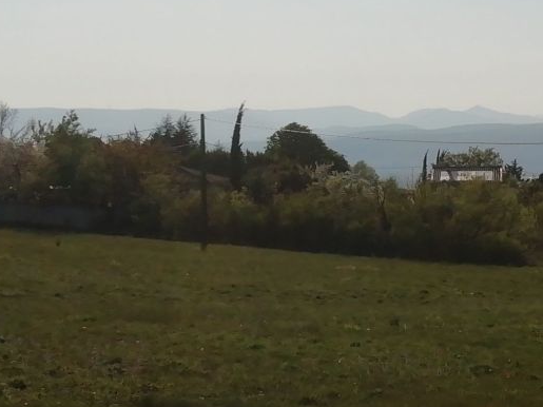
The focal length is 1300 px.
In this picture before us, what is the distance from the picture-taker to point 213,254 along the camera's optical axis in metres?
50.3

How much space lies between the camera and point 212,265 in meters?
43.7

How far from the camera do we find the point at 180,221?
215 feet

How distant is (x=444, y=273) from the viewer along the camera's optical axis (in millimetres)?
43805

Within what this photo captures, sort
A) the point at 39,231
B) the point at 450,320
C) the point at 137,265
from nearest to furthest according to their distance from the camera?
the point at 450,320
the point at 137,265
the point at 39,231

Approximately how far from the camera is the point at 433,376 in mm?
17119

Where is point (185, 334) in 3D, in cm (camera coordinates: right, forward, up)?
(-140, 2225, -219)

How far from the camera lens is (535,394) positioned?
15362 millimetres

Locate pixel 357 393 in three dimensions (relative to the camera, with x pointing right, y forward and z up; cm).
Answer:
(102, 1540, -225)

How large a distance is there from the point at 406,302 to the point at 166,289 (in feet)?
20.1

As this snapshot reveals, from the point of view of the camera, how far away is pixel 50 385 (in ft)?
52.3

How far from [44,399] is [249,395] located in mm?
2212

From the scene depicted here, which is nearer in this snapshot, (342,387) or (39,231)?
(342,387)

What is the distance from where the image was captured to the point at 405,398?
1517 centimetres

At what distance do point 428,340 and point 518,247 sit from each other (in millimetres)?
32394

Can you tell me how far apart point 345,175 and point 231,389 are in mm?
55006

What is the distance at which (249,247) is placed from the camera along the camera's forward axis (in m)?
58.8

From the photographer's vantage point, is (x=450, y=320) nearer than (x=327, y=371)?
No

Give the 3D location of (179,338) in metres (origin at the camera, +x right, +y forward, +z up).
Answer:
(-1.43, 21.43, -2.18)

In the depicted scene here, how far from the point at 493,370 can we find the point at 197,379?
4.15m

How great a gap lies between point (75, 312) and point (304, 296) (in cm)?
771

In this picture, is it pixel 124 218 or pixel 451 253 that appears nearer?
pixel 451 253

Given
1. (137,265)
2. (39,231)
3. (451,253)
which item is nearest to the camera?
(137,265)
